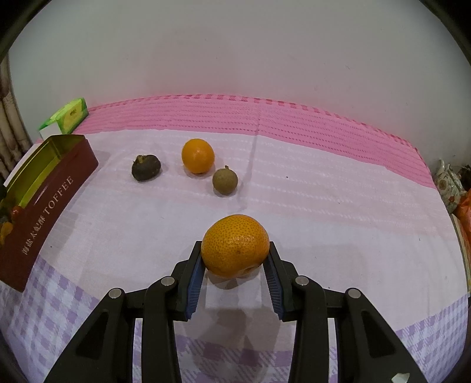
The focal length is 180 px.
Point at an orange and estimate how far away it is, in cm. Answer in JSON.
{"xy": [236, 244], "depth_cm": 9.2}
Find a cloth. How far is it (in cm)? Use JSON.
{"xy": [346, 198], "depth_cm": 18.2}
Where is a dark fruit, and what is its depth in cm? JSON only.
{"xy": [146, 166], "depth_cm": 17.6}
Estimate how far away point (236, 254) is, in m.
0.091
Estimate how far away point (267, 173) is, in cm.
20.0
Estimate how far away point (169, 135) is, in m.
0.247
